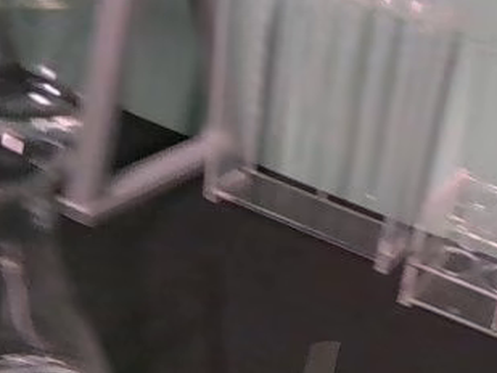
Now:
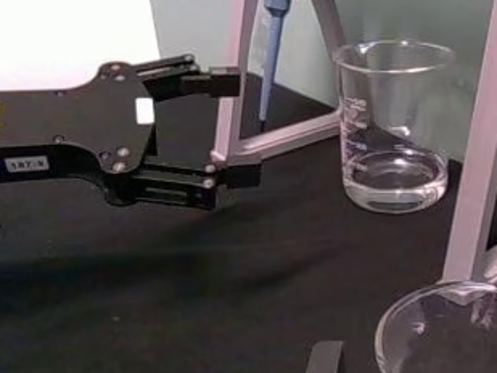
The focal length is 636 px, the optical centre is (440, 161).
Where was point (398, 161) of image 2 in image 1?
[31, 94]
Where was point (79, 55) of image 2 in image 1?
out of view
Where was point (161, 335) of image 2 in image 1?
out of view
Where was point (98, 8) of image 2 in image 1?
out of view
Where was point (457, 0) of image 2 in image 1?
out of view
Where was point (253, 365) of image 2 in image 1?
out of view
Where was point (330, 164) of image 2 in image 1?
out of view
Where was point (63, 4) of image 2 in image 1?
out of view
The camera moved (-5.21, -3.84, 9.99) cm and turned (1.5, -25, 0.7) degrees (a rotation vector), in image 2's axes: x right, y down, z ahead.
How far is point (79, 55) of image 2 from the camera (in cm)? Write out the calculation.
Same point in image 1: out of view, so can't triangulate
Depth by eye ≈ 95.1 cm
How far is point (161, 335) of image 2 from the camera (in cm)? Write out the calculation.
Same point in image 1: out of view, so can't triangulate
Depth by eye ≈ 36.2 cm
